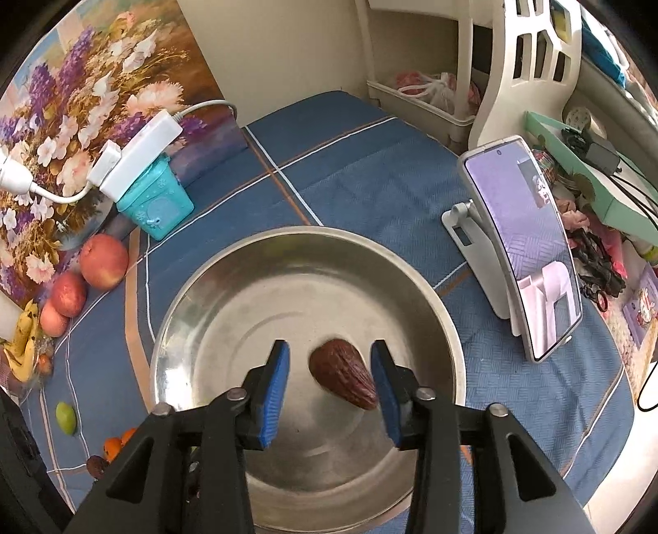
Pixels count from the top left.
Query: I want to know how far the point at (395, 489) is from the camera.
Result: 110 mm
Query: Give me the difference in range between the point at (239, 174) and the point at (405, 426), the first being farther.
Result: 219 mm
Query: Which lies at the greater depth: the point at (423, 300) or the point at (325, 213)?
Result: The point at (325, 213)
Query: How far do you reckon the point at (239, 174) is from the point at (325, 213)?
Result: 141 mm
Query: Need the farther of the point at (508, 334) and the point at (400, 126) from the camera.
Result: The point at (400, 126)
